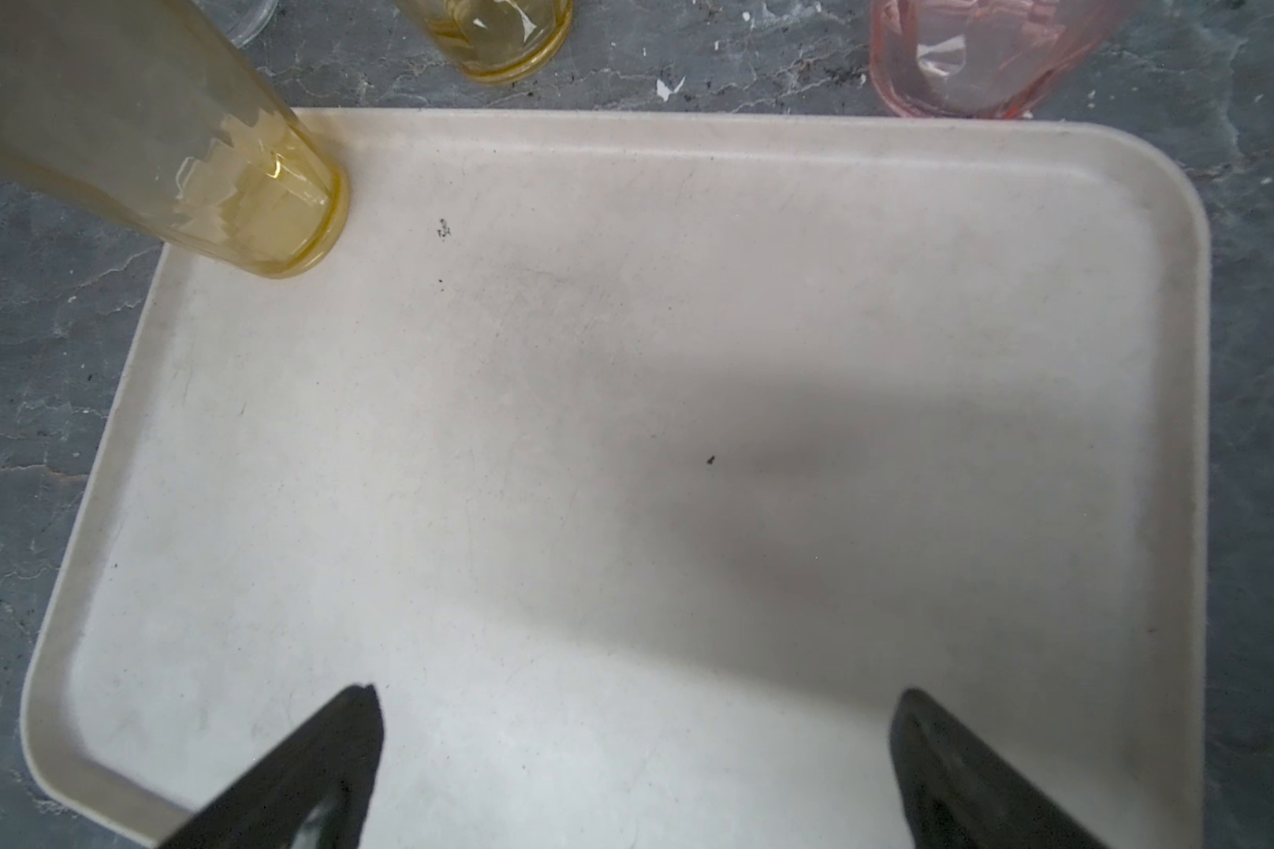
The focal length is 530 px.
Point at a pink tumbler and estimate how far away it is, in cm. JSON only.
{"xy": [1054, 9], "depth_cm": 13.0}
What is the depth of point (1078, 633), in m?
0.148
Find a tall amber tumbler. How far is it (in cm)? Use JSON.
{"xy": [81, 84], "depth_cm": 14.4}
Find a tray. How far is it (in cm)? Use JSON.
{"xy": [706, 430], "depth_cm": 18.1}
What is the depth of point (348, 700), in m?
0.091
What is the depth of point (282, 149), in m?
0.201
